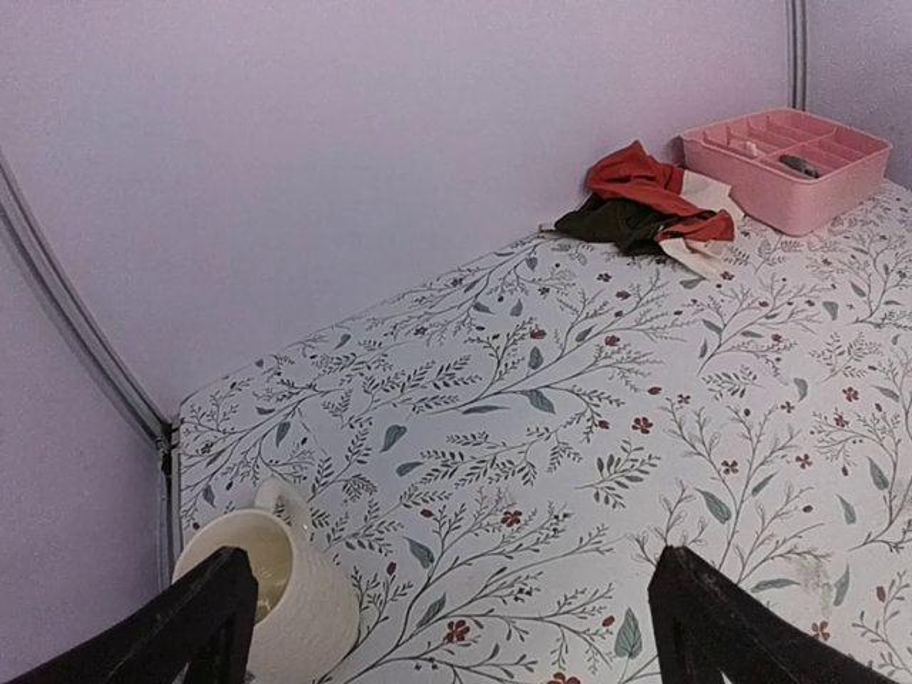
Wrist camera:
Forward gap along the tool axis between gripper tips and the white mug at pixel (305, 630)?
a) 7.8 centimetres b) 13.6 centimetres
a)
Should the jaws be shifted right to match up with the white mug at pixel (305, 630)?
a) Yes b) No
b)
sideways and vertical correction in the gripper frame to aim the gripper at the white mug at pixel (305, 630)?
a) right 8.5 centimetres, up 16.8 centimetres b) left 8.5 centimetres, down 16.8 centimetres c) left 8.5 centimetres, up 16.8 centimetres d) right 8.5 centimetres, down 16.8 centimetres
b)
